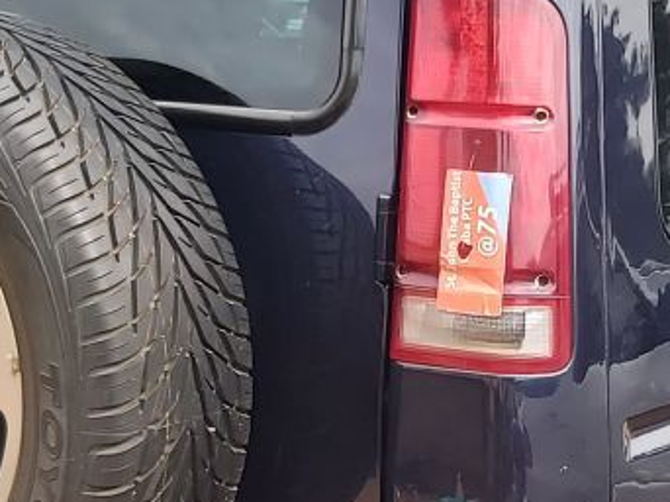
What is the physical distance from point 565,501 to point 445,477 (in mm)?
142

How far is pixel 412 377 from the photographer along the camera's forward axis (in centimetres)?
177

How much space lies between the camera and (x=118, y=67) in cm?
201

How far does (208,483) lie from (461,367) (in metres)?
0.34

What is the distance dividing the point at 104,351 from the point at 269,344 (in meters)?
0.26

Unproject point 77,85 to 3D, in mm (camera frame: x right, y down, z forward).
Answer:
(-299, -191, 1799)

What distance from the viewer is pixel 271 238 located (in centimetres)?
188

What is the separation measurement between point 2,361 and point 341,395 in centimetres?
40

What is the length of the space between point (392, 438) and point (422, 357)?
4.2 inches

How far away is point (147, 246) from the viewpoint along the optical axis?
1.73m

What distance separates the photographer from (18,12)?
84.4 inches

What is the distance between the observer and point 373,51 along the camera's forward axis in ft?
5.98

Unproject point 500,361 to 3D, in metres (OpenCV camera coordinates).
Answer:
(0.19, 0.13, 1.73)

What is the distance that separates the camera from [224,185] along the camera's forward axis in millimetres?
1920

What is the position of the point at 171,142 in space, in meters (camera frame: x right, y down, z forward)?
(-0.20, -0.13, 1.84)

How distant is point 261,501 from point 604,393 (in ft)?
1.52

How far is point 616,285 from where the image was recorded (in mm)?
1773

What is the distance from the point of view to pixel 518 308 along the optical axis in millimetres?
1730
